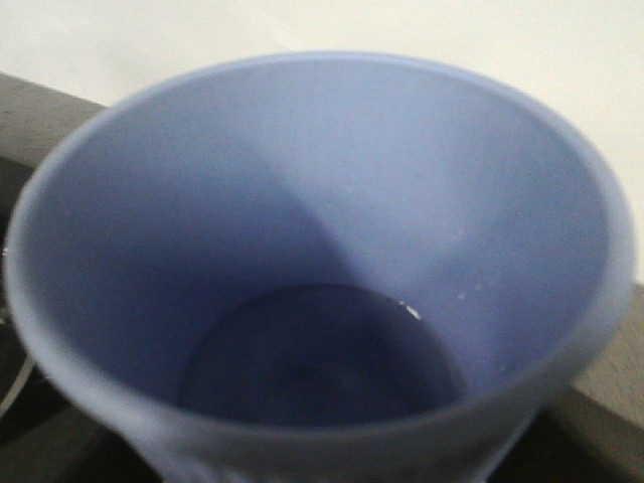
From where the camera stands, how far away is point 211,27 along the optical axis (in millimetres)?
379

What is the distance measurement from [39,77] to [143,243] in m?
0.479

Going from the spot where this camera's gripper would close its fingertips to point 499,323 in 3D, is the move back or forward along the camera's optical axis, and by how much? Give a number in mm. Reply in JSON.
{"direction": "back", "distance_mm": 22}

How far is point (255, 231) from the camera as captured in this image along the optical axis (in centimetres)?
11.6

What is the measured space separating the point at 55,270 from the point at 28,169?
1.209 ft

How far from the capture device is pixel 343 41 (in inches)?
13.78

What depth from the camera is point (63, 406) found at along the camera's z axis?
252 mm

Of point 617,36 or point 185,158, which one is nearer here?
point 185,158

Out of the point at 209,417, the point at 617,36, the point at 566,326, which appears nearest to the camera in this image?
the point at 566,326

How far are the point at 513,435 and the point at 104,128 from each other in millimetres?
80

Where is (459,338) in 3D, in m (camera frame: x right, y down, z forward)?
(0.031, 0.025, 0.113)

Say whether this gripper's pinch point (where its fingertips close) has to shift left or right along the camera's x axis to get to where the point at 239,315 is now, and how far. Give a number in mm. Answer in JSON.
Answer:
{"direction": "left", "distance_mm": 22}

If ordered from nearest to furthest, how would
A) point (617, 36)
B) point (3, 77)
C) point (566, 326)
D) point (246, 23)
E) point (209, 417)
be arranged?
point (566, 326) < point (209, 417) < point (617, 36) < point (246, 23) < point (3, 77)

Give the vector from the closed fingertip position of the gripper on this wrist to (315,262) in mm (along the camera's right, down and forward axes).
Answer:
(-3, -24, 14)

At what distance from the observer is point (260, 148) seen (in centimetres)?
11.0

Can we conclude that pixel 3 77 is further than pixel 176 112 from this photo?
Yes

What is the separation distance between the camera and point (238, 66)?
0.336 ft

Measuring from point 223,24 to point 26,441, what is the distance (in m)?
0.298

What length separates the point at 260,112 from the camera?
0.107 metres

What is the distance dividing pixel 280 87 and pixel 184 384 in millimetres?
64

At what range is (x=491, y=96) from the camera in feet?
0.323

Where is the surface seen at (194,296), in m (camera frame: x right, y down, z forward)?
(-0.029, 0.014, 0.109)

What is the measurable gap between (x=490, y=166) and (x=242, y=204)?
5.4 cm

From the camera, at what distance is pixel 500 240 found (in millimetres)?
96

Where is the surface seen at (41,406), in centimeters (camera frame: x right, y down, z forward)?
(-14.3, 8.8, 25.1)

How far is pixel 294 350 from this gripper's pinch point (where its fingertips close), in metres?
0.013
